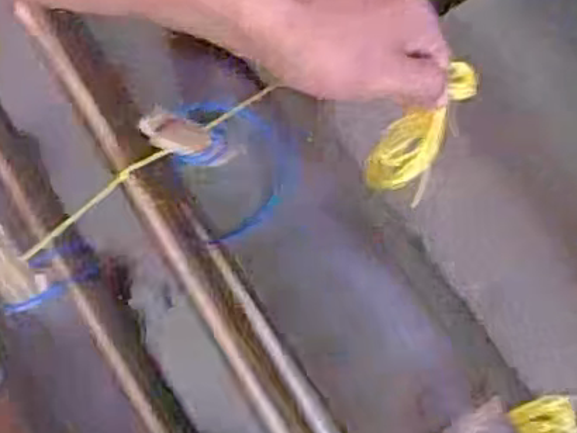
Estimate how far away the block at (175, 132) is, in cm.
31.6
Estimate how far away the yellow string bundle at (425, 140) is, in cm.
40.8
